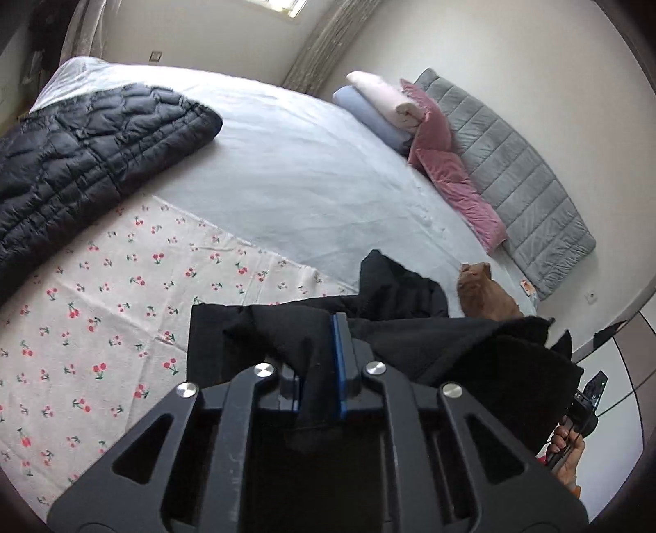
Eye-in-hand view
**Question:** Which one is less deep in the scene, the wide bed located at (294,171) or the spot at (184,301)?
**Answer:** The spot at (184,301).

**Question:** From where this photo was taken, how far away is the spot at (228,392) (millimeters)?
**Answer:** 69 mm.

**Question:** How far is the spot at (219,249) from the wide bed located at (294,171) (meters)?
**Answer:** 0.300 m.

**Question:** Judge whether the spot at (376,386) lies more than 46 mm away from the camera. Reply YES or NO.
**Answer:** YES.

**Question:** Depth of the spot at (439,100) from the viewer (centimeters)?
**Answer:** 145.6 cm.

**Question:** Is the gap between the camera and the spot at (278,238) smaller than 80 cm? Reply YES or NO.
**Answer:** YES.

